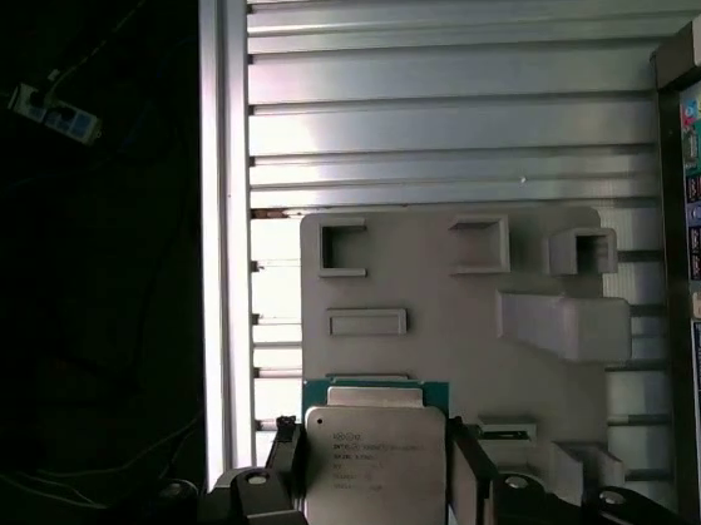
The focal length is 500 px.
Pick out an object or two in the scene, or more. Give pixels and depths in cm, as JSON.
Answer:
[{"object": "cpu", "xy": [376, 464], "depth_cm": 14.5}, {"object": "grey holder plate", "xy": [438, 278], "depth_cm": 36.1}]

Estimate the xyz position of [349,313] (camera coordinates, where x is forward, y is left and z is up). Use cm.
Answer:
(35.0, 0.1, -3.6)

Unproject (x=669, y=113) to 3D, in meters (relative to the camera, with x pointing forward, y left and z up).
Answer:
(0.351, -0.222, 0.104)

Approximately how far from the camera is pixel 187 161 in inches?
47.72

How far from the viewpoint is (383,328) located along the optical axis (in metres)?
0.35

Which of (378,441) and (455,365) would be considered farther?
(455,365)

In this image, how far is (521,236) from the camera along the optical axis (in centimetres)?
36.2

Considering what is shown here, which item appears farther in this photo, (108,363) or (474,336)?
(108,363)

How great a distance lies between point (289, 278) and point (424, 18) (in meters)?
0.22

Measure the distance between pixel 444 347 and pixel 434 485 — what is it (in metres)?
0.22

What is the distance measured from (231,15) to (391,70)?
5.17 inches

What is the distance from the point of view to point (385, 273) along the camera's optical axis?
0.36 metres

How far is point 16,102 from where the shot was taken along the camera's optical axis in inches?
48.01

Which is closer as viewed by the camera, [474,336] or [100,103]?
[474,336]

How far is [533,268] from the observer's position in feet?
1.18

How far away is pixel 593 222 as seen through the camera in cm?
36.2

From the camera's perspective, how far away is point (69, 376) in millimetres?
1194

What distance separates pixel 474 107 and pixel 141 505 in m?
0.35
